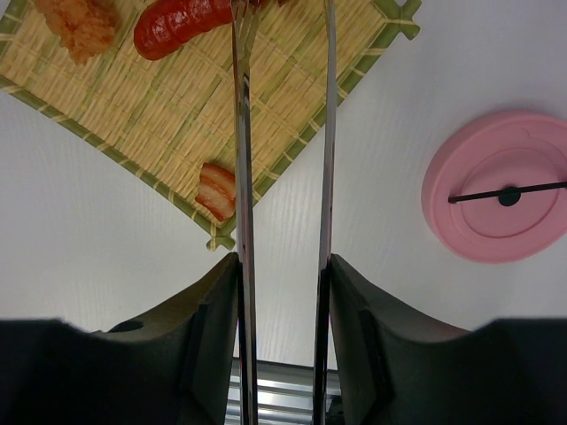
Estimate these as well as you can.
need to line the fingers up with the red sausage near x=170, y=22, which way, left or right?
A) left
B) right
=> A) left
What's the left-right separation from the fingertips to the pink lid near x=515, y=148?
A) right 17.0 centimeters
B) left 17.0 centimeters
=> A) right 17.0 centimeters
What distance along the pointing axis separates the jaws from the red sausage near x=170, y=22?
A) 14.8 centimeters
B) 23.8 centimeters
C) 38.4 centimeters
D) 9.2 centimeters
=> A) 14.8 centimeters
